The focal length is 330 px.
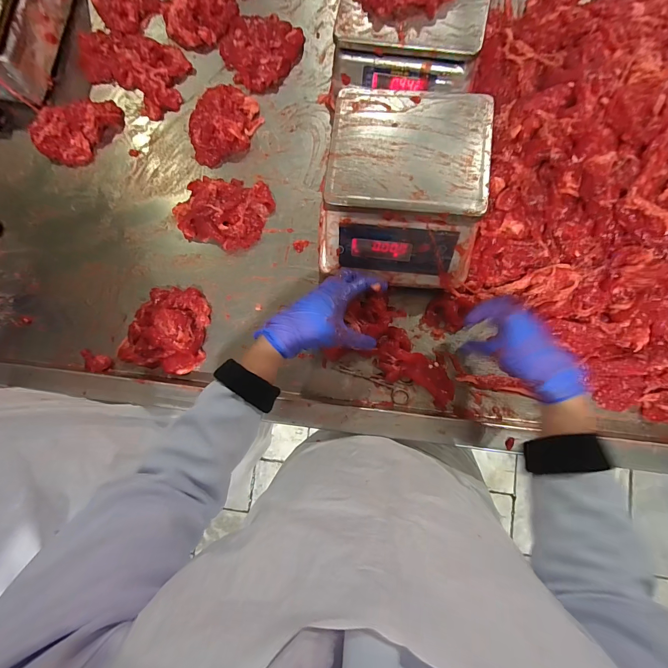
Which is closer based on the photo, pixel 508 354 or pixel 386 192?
pixel 508 354

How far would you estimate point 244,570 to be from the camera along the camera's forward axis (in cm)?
18.3

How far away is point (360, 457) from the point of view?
390 mm

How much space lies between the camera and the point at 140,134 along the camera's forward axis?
634mm

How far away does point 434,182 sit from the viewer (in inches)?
16.62

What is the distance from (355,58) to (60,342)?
27.31 inches

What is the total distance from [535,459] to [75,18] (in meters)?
1.116

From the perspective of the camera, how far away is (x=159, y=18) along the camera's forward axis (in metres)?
0.652

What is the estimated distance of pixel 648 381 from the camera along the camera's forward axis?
0.475 m

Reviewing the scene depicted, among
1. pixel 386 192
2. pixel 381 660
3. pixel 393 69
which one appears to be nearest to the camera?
pixel 381 660

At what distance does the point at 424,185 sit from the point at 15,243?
74.1 cm

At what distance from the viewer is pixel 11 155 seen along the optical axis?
0.648 metres

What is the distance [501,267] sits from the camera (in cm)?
50.6

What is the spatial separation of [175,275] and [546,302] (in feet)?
2.002

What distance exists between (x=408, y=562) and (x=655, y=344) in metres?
0.535

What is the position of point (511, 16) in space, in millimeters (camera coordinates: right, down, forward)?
(317, -567, 593)

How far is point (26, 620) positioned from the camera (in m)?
0.173

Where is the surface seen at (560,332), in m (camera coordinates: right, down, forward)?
(0.332, -0.002, 0.486)

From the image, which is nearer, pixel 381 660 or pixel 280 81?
pixel 381 660

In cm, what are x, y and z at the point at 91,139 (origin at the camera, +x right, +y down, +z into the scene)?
(-46.1, -37.0, 63.1)

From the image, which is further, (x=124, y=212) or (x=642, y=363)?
(x=124, y=212)

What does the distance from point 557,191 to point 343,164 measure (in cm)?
31.7

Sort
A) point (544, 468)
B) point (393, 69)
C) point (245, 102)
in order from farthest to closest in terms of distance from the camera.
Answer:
1. point (245, 102)
2. point (393, 69)
3. point (544, 468)
